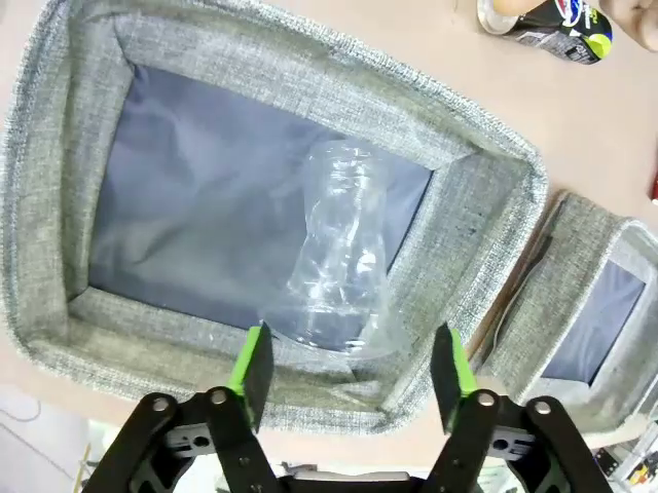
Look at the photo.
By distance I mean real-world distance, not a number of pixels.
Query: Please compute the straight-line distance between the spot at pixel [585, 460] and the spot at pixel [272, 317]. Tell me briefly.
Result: About 228 mm, straight-line.
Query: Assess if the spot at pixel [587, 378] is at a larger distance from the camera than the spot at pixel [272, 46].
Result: yes
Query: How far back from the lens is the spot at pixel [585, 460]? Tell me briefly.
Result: About 70 mm.
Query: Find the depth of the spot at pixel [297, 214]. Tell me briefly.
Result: 247 mm.
